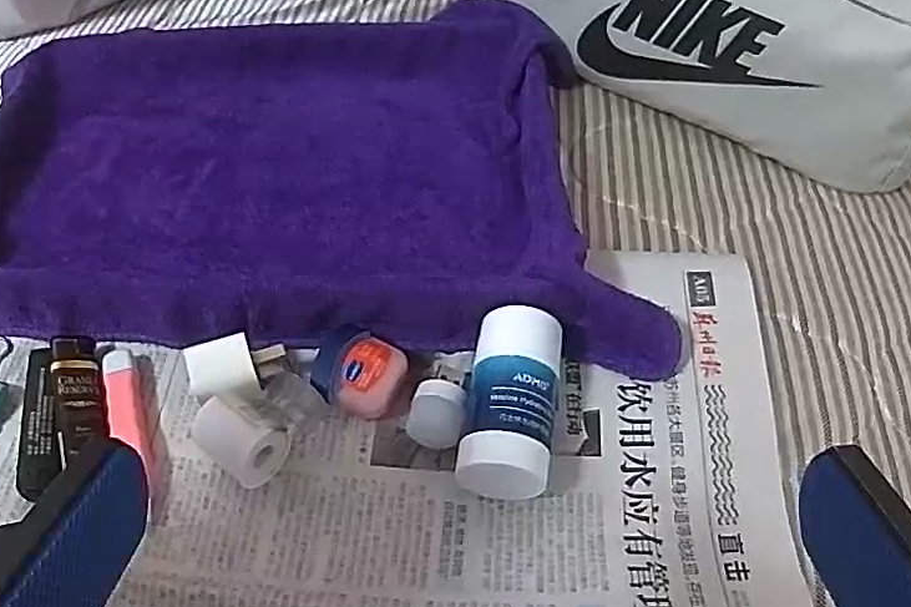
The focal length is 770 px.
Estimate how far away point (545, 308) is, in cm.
32.9
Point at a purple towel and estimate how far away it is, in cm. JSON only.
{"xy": [289, 185], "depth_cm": 41.1}
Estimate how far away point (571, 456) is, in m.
0.311
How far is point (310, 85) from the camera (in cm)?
46.8
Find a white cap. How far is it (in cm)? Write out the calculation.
Pixel: (505, 466)
Edges: (457, 459), (548, 471)
Size in the image = √((548 − 457)² + (471 − 459)²) = 92 px
True size ≈ 3.5 cm
Distance = focal length × true size ÷ size in the image = 770 × 3.5 ÷ 92 = 29.3 cm
